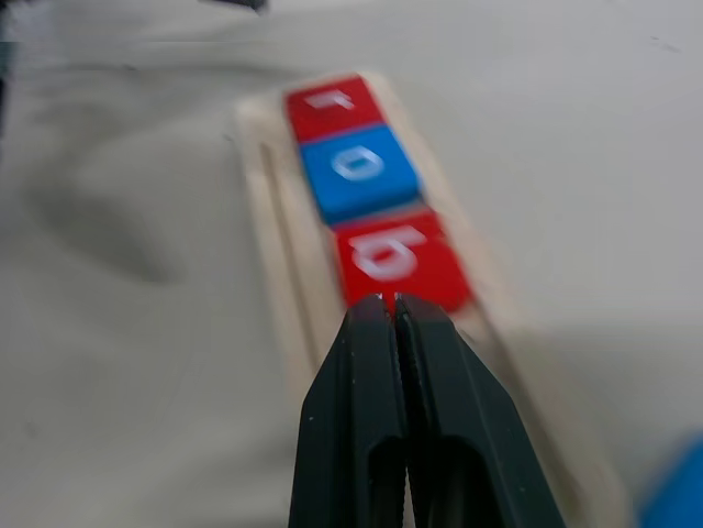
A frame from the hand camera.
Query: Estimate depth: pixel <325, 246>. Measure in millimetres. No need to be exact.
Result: ~125 mm
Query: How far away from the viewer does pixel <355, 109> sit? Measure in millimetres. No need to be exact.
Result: ~153 mm
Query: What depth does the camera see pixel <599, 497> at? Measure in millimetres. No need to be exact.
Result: ~84 mm
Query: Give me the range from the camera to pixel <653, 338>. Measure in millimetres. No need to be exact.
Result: ~103 mm
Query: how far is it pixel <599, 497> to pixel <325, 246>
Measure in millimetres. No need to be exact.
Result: ~85 mm
